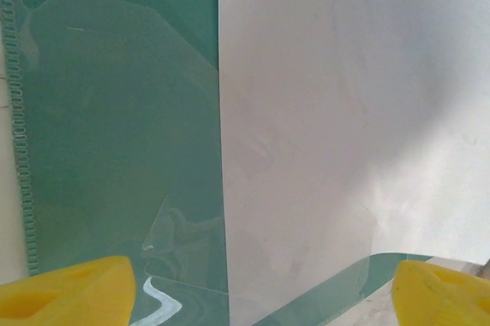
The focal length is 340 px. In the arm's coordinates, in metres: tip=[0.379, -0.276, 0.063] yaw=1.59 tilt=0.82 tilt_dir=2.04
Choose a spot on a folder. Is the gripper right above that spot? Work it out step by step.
Folder: pixel (117, 139)
Spot straight below the gripper: (176, 228)
Gap right in the image ≈ -0.020 m
Gap up in the image ≈ 0.036 m
Image right, in the arm's axes = (cos(yaw), sin(yaw)) = (cos(1.59), sin(1.59)) = (-0.019, 1.000)
Image up, in the arm's axes = (-sin(yaw), cos(yaw)) = (-1.000, -0.019)
Move = gap right × image right + gap up × image up = -0.020 × (-0.019, 1.000) + 0.036 × (-1.000, -0.019) = (-0.036, -0.021) m
Target = tip + move = (0.379, -0.276) + (-0.036, -0.021) = (0.343, -0.297) m
Distance to move = √((-0.036)² + (-0.021)²) = 0.042 m
Lined up (within 0.02 m)? 0.042 ≥ 0.02, so no
